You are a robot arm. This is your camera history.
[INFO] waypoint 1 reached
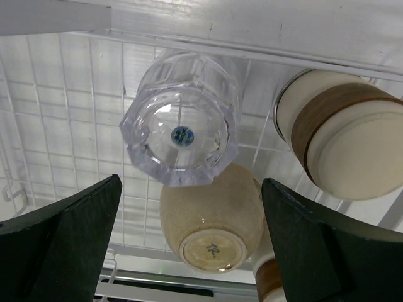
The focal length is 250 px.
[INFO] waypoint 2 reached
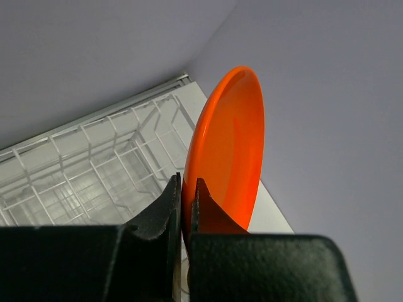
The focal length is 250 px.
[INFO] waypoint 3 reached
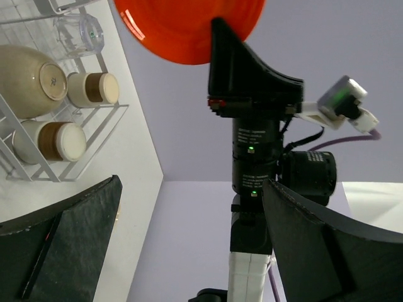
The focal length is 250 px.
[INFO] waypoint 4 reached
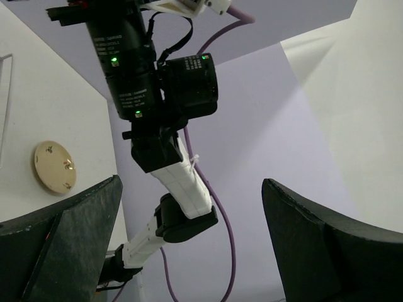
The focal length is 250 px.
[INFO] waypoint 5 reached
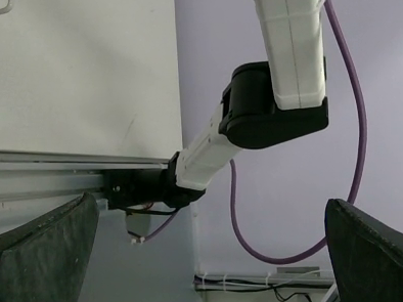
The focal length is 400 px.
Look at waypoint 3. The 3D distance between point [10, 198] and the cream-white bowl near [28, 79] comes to 223 millimeters.
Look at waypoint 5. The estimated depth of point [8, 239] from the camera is 104 millimeters.
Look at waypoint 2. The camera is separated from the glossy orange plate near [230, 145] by 214 millimeters.
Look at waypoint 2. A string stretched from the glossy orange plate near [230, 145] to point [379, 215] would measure 548 millimeters.
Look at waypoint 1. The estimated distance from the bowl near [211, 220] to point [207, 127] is 102 millimeters.
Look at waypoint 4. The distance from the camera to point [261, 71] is 1133 millimeters.
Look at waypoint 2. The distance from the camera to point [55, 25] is 292 millimeters.
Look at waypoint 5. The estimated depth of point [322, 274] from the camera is 913 millimeters.
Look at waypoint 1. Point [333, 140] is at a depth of 137 millimeters.
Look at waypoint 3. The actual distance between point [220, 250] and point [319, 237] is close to 993 millimeters.
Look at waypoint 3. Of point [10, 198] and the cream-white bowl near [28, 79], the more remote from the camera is point [10, 198].
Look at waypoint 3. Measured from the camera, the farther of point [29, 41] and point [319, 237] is point [29, 41].
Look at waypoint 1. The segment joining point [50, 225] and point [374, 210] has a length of 376 millimeters.
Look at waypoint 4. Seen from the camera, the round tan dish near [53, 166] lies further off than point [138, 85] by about 419 millimeters.
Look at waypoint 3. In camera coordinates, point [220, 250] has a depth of 996 millimeters.
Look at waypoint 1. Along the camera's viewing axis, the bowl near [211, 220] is 205 millimeters out.
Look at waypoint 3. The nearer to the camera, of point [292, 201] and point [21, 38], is point [292, 201].
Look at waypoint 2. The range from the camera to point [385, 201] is 543 millimeters.
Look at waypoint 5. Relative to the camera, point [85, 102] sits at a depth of 671 millimeters.
